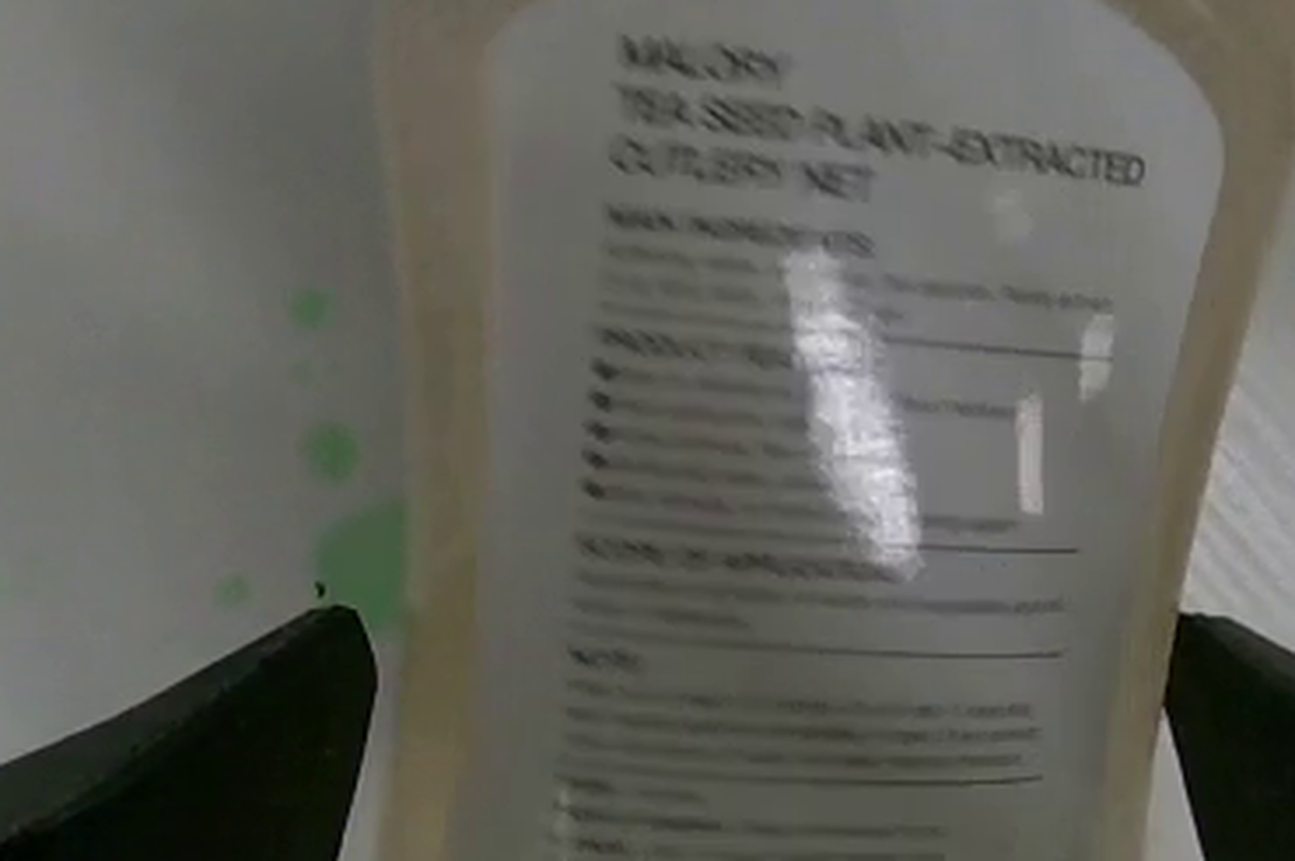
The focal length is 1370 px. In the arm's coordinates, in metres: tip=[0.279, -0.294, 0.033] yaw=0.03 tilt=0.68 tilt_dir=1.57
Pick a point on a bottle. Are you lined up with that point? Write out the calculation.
Bottle: pixel (841, 47)
Spot straight below the gripper: (778, 658)
Error right in the picture ≈ 0.003 m
Error up in the picture ≈ 0.060 m
Picture right, in the arm's axes = (cos(yaw), sin(yaw)) = (cos(0.03), sin(0.03)) = (1.000, 0.030)
Picture up, in the arm's axes = (-sin(yaw), cos(yaw)) = (-0.030, 1.000)
Move = error right * picture right + error up * picture up = 0.003 * (1.000, 0.030) + 0.060 * (-0.030, 1.000) = (0.001, 0.060) m
Goal = tip + move = (0.279, -0.294) + (0.001, 0.060) = (0.280, -0.234) m
Length of the move = sqrt(0.001^2 + 0.060^2) = 0.060 m
Lined up (within 0.02 m)? 0.060 >= 0.02, so no
